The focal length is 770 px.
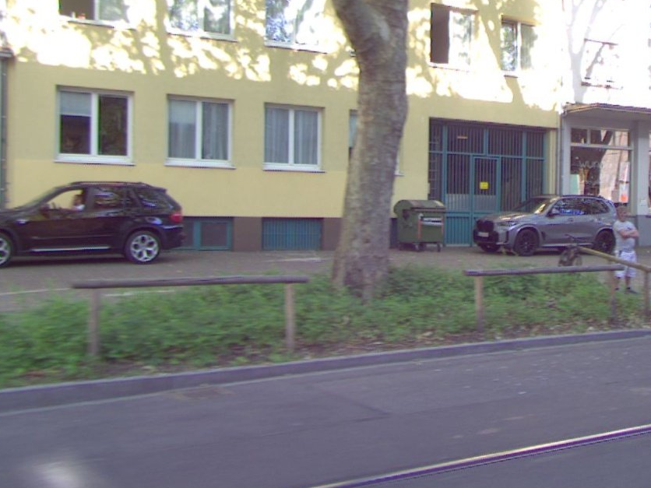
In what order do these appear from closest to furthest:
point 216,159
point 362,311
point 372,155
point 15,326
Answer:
point 15,326
point 362,311
point 372,155
point 216,159

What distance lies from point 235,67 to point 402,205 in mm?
5946

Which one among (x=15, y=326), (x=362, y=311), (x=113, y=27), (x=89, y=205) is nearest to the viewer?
(x=15, y=326)

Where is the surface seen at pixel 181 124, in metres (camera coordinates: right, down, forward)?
(-3.75, -3.05, 20.87)

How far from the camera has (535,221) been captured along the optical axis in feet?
70.5

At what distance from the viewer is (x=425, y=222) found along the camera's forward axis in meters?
22.2

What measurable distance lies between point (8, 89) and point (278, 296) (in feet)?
41.8

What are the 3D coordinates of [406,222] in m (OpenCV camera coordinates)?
(2.35, -0.61, 22.01)

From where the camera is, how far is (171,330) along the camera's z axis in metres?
8.23

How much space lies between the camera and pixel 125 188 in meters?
19.0

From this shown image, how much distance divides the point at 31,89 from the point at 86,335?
44.6 feet

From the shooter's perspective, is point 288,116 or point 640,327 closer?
point 640,327

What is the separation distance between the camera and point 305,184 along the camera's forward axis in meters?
21.9

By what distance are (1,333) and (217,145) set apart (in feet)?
47.1

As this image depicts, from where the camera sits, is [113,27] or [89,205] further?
[113,27]

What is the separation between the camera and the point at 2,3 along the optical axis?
18963 millimetres

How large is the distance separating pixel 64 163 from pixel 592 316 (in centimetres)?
1392

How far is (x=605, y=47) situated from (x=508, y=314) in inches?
770

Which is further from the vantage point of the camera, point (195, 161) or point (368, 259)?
point (195, 161)

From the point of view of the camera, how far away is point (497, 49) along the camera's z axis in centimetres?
2470

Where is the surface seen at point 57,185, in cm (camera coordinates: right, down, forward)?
(-565, -122, 1712)

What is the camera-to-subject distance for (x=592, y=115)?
85.9 ft

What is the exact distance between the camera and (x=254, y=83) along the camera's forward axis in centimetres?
2120
